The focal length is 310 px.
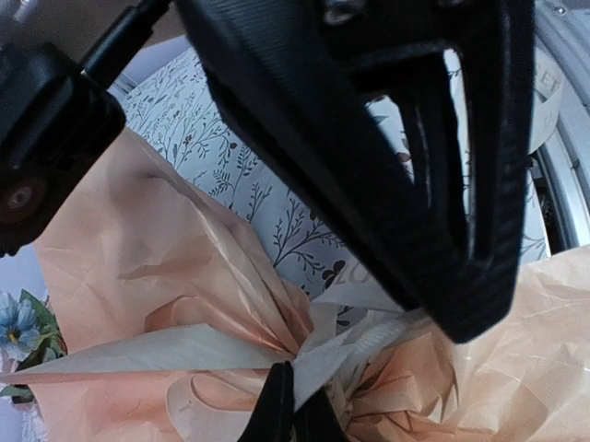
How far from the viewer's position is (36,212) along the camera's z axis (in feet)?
0.206

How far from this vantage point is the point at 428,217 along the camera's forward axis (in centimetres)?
4.7

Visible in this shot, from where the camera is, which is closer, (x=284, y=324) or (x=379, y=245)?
(x=379, y=245)

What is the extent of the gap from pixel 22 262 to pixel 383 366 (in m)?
0.647

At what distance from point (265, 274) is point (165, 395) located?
8.3 centimetres

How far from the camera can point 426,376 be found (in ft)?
0.334

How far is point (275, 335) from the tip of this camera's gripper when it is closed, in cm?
4.0

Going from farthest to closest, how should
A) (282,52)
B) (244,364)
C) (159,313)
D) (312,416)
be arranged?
1. (159,313)
2. (244,364)
3. (312,416)
4. (282,52)

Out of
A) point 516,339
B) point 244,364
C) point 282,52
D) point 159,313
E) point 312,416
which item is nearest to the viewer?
point 282,52

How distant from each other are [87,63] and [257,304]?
0.114m

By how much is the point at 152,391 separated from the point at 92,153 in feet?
0.431

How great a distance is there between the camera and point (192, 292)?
14.3 centimetres

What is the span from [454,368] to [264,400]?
0.066m

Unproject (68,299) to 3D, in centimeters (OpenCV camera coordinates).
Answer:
(-13.7, 5.1, 15.4)

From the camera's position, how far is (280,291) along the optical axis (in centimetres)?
14.5

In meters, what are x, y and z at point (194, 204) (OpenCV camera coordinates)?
(-0.045, -0.006, 0.139)

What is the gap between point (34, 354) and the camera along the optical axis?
191 millimetres

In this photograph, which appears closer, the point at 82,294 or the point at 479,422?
the point at 479,422

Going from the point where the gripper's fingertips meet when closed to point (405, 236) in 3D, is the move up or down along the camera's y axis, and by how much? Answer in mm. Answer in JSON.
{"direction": "up", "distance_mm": 49}

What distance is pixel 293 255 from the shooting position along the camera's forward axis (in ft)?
0.669

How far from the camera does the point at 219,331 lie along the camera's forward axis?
12.8cm

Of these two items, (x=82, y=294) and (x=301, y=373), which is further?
(x=82, y=294)

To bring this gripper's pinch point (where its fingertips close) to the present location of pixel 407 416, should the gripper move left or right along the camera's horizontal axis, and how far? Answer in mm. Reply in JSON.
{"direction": "right", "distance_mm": 44}

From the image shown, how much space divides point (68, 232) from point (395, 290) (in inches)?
6.29

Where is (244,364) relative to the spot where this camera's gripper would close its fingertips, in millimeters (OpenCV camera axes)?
(-20, 8, 24)

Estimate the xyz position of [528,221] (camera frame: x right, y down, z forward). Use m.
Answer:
(0.124, 0.002, 0.133)

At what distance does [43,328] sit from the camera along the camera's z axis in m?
0.215
